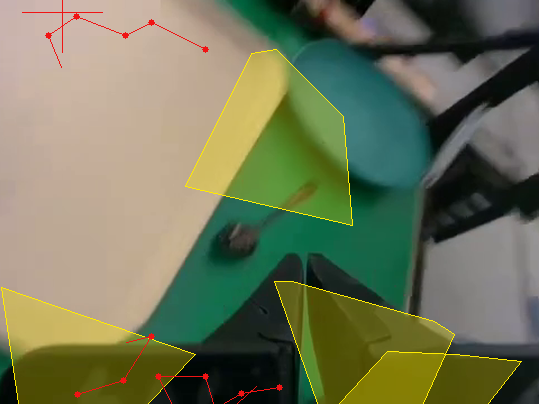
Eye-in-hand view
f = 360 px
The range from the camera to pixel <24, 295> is 27.7 cm.
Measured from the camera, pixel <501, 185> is 70.9 cm away.
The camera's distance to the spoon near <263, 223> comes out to 42.3 cm.
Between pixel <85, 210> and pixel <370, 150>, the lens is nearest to pixel <85, 210>.
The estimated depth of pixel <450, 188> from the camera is 72.9 cm.
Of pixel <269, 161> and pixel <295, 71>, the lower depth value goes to pixel <269, 161>.
